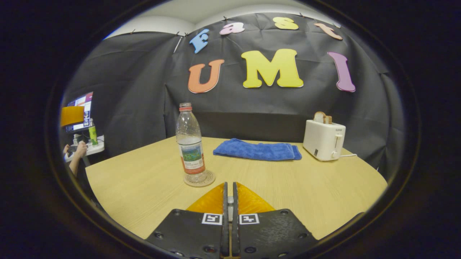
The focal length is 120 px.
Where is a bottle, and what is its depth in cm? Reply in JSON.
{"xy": [188, 132], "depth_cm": 25.6}
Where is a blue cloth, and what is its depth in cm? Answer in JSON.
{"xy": [234, 148], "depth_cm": 53.3}
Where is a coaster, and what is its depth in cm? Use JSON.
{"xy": [207, 182], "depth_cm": 30.0}
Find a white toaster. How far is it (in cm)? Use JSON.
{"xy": [324, 134], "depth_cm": 35.1}
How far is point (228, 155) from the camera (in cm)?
51.1
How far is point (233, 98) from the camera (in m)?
0.730
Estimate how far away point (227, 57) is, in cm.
66.0
